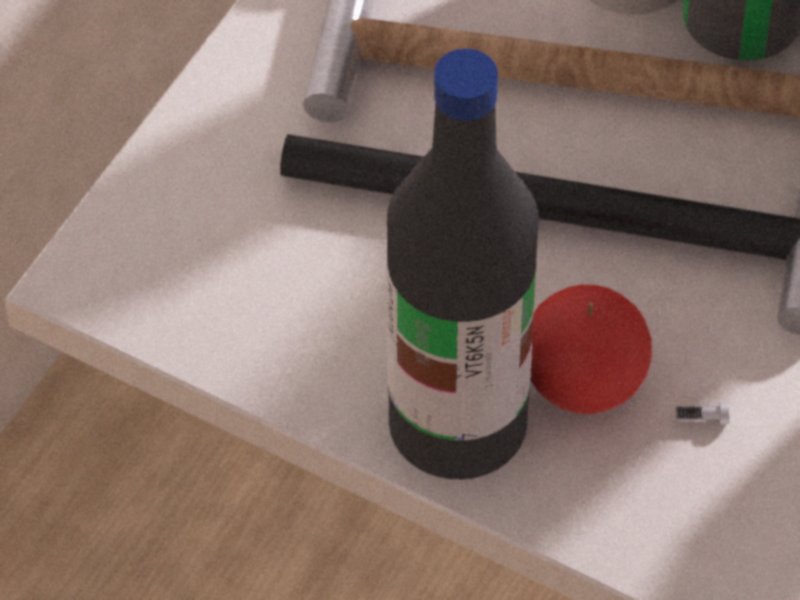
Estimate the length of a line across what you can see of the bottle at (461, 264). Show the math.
True size ~ 7.4 cm
Opposite edges: (387, 264), (535, 264)
Apparent size = 535 - 387 = 148 px
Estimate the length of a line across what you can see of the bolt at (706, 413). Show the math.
True size ~ 2.9 cm
Opposite edges: (675, 413), (729, 413)
Apparent size = 729 - 675 = 54 px
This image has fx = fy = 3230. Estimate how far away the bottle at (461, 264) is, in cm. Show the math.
Distance from the camera = focal length * true size / apparent size = 3230 * 7.4 / 148 = 161.5 cm
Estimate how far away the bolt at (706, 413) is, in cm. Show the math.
Distance from the camera = focal length * true size / apparent size = 3230 * 2.9 / 54 = 173.5 cm
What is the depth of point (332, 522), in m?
2.52
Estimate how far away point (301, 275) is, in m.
1.82
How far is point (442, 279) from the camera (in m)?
1.59
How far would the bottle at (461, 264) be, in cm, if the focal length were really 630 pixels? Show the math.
Distance from the camera = focal length * true size / apparent size = 630 * 7.4 / 148 = 31.5 cm
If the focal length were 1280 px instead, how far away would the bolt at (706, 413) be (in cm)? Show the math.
Distance from the camera = focal length * true size / apparent size = 1280 * 2.9 / 54 = 68.7 cm
